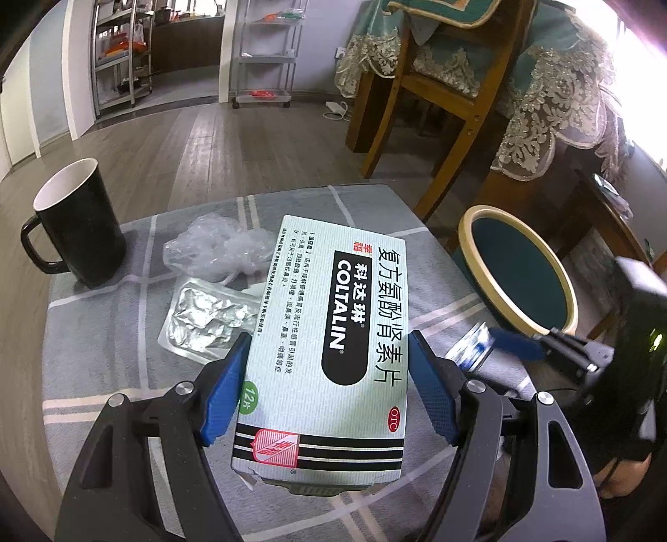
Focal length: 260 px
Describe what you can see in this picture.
A gripper is around a white Coltalin medicine box above a grey checked cloth, with a black mug, a blister pack and a crumpled clear plastic bag nearby, and a chair, a table and metal shelves in the room behind.
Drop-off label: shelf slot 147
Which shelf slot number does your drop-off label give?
The label gives shelf slot 147.
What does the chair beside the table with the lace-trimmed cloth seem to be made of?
The chair seems to be made of wood.
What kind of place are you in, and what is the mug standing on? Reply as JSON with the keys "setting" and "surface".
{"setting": "indoor room with a wood-look floor", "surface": "grey checked cloth"}
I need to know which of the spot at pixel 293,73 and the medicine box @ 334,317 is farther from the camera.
the spot at pixel 293,73
